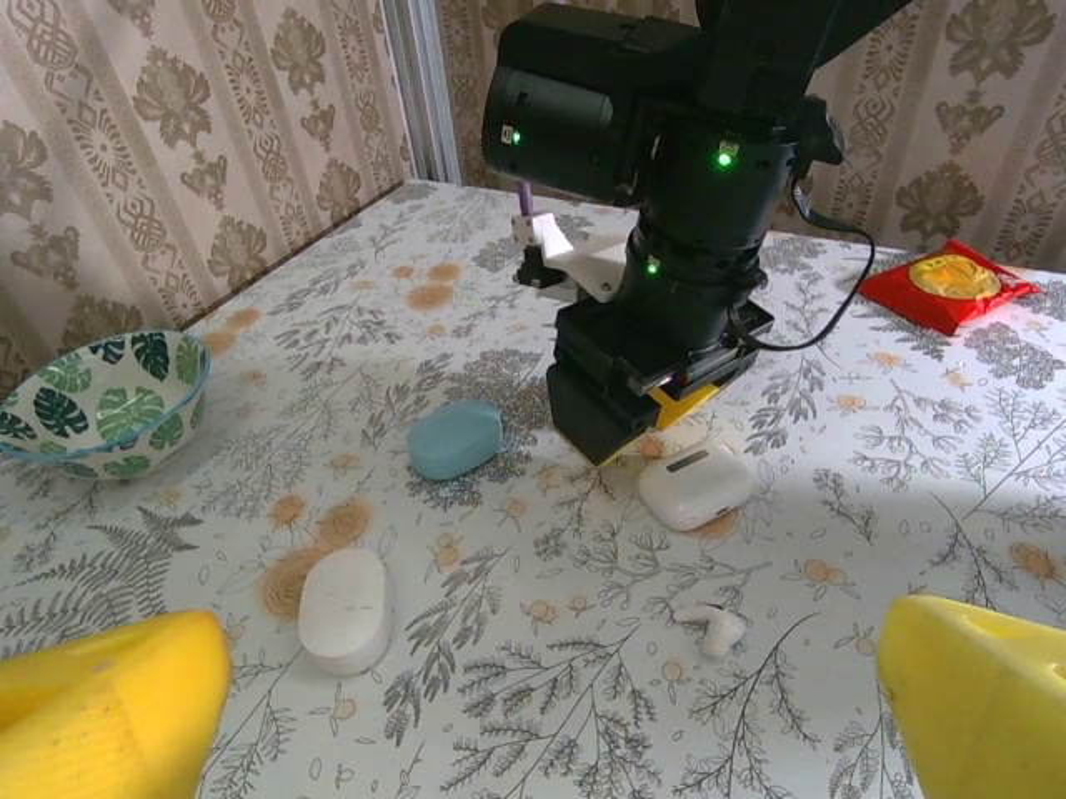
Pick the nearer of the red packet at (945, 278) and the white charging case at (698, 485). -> The white charging case
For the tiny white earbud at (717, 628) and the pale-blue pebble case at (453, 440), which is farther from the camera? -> The pale-blue pebble case
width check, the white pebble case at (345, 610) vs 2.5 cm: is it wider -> Yes
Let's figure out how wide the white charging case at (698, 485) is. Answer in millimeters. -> 44 mm
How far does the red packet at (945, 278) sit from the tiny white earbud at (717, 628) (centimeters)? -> 35.6 cm
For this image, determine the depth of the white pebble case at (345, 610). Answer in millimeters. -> 299 mm
